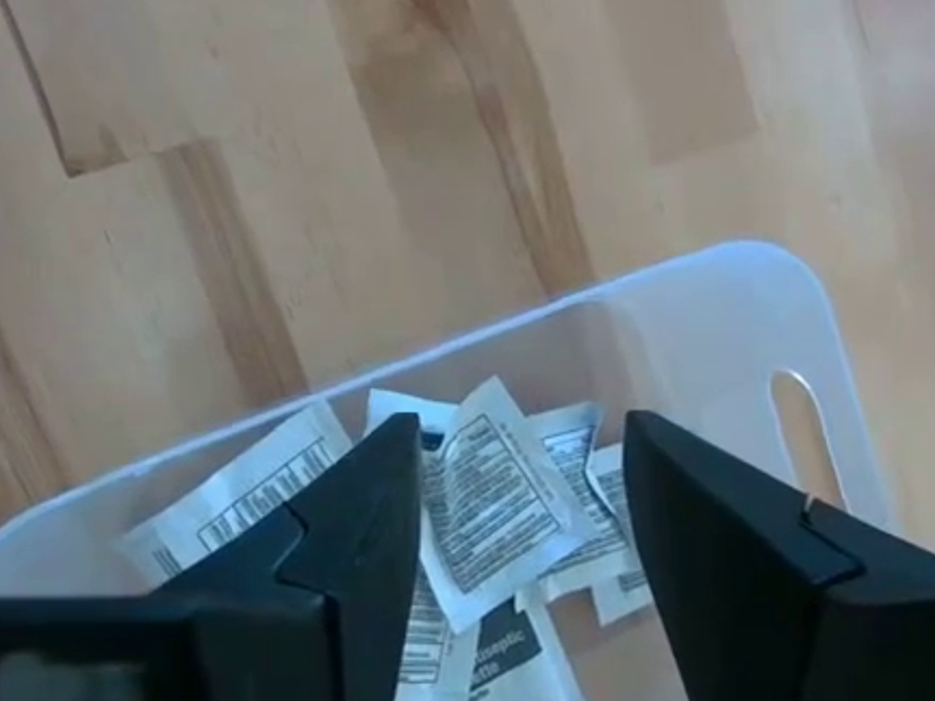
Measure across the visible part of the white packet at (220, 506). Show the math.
Physical size ≈ 7.0 cm
Edge pixels: (136, 566), (340, 422)
Size in the image = √((340 - 136)² + (566 - 422)²) = 250 px
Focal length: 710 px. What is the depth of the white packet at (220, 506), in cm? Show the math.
Depth = focal length · physical size / size in the image = 710 · 7.0 / 250 = 19.9 cm
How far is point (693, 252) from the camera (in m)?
0.245
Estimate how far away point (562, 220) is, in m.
0.235
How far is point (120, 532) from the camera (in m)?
0.210
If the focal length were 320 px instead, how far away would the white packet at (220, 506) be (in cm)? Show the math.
Depth = focal length · physical size / size in the image = 320 · 7.0 / 250 = 9.0 cm
